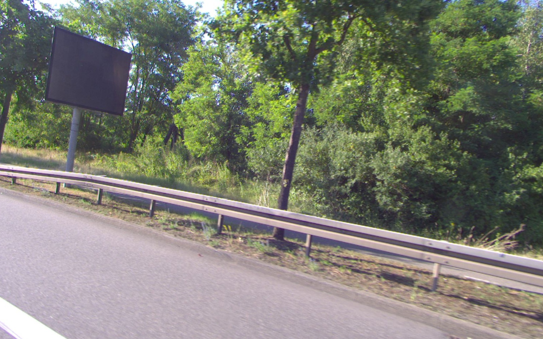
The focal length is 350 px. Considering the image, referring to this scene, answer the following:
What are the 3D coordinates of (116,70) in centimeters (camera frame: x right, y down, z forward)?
(-517, -319, 1148)

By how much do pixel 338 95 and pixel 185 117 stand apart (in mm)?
17116

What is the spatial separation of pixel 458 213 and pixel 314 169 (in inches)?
171

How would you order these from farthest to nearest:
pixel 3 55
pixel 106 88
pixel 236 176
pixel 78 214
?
pixel 236 176 > pixel 3 55 > pixel 106 88 > pixel 78 214

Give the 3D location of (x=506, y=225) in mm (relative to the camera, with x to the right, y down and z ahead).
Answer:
(6607, 1532, 10227)

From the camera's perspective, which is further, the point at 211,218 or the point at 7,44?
the point at 7,44

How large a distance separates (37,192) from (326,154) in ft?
31.0

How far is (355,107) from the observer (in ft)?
50.6

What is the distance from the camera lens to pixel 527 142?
1363 cm

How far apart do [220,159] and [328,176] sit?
301 inches

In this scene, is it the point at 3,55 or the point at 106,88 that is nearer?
the point at 106,88

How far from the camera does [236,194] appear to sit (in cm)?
1522

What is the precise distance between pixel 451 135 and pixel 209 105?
11630 mm

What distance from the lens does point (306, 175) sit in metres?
12.4

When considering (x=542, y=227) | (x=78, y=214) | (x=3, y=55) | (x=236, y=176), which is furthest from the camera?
(x=236, y=176)

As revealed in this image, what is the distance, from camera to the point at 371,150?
444 inches

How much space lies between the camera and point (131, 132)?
29.6 meters

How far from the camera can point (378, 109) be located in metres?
14.4

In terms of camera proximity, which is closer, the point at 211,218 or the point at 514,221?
the point at 211,218

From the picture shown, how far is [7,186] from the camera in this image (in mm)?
10255

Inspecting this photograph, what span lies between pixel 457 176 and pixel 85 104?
1163 cm

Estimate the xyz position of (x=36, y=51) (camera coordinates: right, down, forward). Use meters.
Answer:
(-8.44, -4.10, 12.22)

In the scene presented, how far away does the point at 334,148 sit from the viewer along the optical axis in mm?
13009
